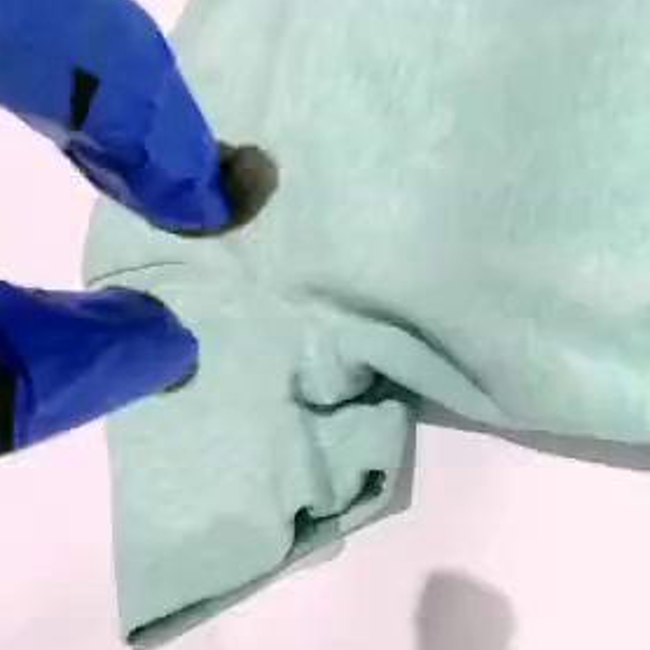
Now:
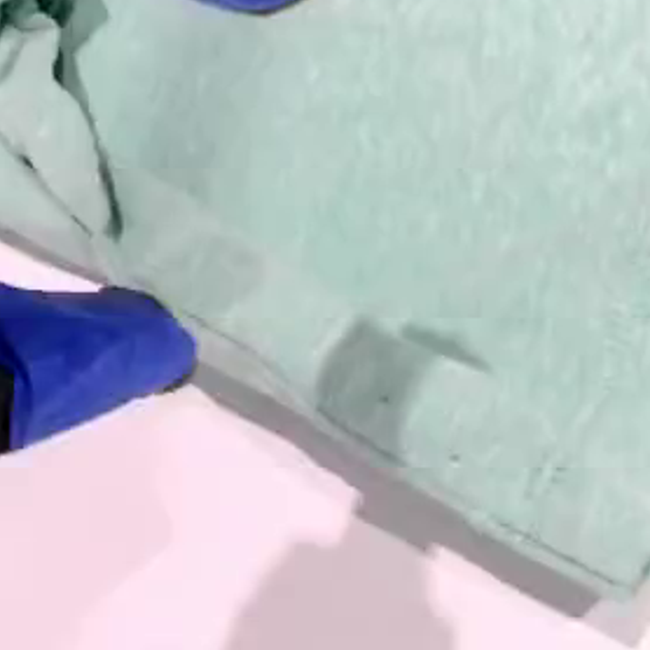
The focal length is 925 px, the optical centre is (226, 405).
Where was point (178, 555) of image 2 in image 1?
out of view
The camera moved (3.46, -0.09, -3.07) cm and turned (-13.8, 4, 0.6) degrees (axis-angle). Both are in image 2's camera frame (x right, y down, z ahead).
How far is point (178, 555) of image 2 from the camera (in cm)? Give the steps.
Match in image 1: out of view, so can't triangulate
Estimated depth ≈ 15.5 cm
